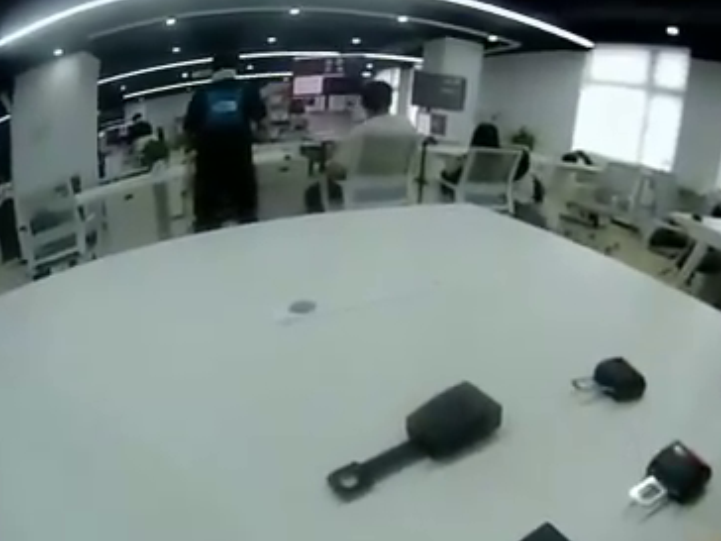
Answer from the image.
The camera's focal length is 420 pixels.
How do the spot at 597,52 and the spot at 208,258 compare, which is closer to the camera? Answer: the spot at 208,258
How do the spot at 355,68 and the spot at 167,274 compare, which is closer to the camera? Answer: the spot at 167,274
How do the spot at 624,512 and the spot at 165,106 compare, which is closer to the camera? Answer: the spot at 624,512
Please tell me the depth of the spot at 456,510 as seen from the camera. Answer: 25.9 cm
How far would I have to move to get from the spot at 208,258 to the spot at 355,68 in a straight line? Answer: 319.5 cm
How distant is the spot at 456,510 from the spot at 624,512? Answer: 13.5 cm
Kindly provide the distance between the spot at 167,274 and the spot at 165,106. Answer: 591.1 cm
